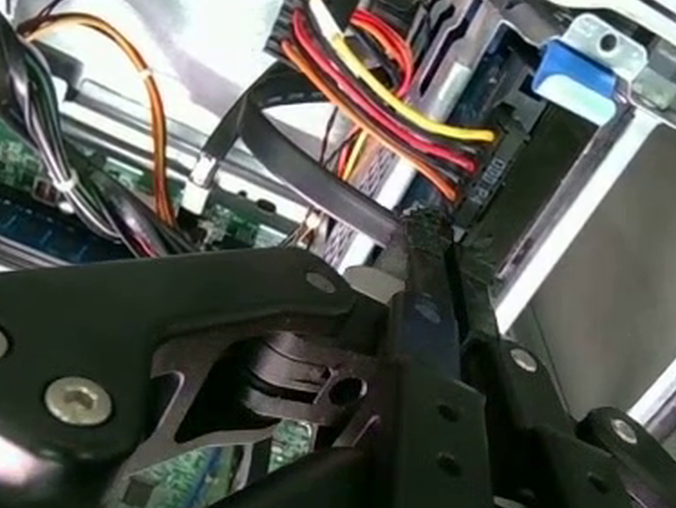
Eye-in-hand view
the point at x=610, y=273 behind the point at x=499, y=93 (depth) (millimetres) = 95
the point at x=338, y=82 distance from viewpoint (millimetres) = 156
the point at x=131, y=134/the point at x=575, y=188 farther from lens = point at x=131, y=134
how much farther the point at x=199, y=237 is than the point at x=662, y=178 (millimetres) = 67
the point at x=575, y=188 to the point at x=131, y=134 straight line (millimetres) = 214
